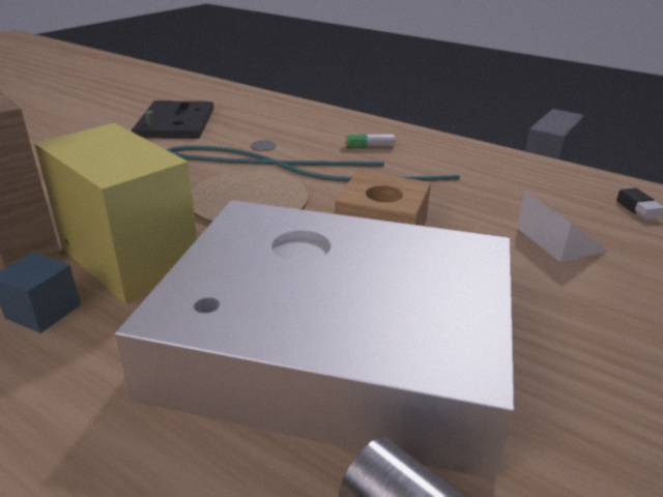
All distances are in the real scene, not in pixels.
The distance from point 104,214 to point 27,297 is 6 centimeters.
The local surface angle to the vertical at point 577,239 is 0 degrees.
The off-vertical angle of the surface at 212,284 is 90 degrees.
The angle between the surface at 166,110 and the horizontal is 0 degrees.
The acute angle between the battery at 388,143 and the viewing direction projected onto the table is 86 degrees.
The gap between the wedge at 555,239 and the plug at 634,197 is 6 centimeters.
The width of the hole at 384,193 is 3 centimeters.
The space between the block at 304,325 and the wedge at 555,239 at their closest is 7 centimeters.
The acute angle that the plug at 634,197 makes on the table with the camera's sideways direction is 78 degrees.
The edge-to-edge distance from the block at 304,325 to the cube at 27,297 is 7 centimeters.
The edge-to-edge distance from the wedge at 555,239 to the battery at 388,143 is 18 centimeters.
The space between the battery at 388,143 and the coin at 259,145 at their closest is 7 centimeters.
